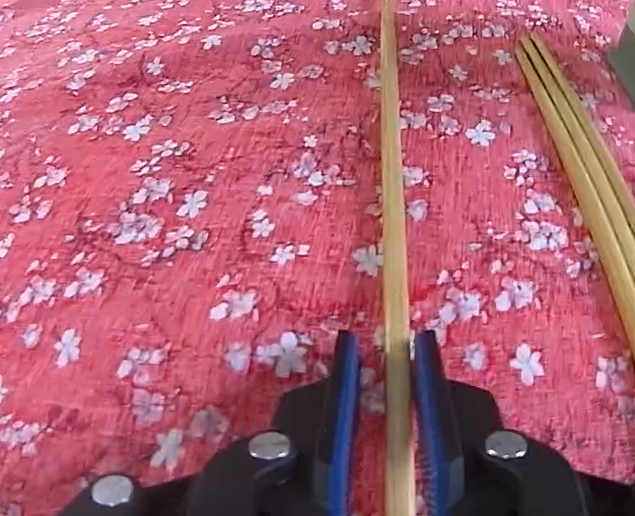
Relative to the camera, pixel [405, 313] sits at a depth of 134 mm.
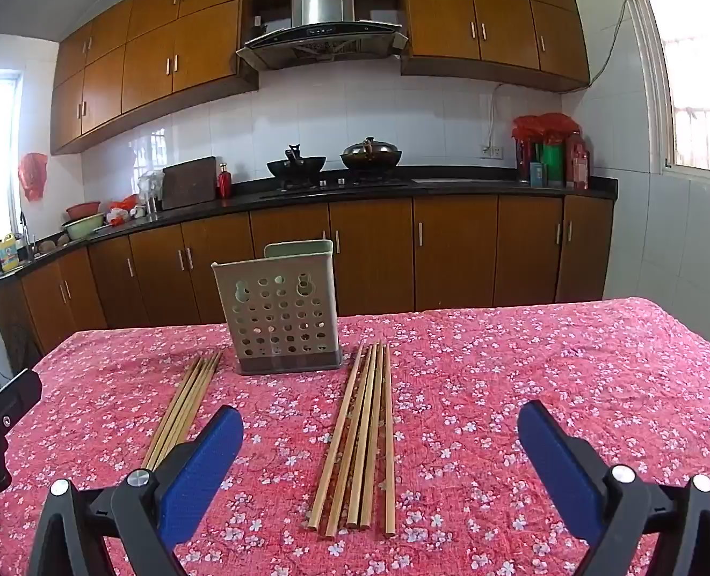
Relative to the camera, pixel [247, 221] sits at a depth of 1499 mm.
